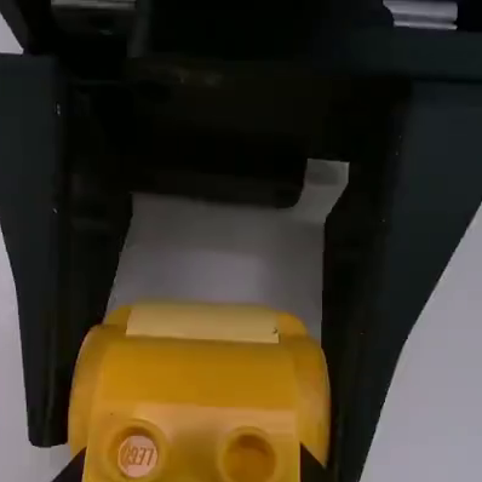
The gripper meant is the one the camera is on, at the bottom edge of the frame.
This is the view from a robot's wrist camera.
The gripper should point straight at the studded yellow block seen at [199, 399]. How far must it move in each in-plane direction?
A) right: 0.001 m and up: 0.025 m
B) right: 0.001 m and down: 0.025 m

A

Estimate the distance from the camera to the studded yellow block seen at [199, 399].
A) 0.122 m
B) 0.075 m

B

